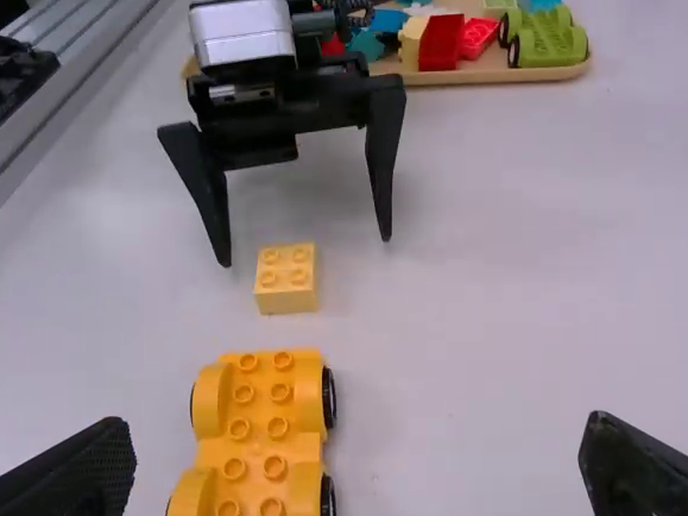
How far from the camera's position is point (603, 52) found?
0.43m

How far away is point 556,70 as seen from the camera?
1.286 ft

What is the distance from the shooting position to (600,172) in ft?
1.04

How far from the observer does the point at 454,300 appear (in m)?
0.26

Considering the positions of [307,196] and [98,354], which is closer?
[98,354]

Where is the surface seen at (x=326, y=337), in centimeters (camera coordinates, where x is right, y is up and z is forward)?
(-0.9, -4.2, 24.8)

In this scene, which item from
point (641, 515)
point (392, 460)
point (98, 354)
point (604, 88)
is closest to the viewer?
point (641, 515)

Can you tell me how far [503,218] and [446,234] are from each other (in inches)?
1.58

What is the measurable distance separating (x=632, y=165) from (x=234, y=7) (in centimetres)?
28.0

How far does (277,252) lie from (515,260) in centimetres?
13.8

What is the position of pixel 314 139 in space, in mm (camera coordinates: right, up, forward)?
(-24, 94, 376)

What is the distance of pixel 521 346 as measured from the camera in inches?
9.16

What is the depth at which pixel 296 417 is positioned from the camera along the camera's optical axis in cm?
19.2

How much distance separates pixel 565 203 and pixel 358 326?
0.530ft

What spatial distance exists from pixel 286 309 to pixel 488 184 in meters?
0.17

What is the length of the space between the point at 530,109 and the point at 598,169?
0.280ft

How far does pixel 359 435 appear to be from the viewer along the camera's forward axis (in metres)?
0.21

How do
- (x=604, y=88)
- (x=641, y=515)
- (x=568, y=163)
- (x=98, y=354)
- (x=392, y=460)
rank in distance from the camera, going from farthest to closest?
1. (x=604, y=88)
2. (x=568, y=163)
3. (x=98, y=354)
4. (x=392, y=460)
5. (x=641, y=515)

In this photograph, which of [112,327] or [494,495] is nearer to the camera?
[494,495]

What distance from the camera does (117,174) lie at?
1.207 feet

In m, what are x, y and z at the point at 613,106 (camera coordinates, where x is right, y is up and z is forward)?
(0.217, 0.122, 0.372)

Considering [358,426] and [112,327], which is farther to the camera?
[112,327]

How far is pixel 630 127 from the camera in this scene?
35.0 centimetres
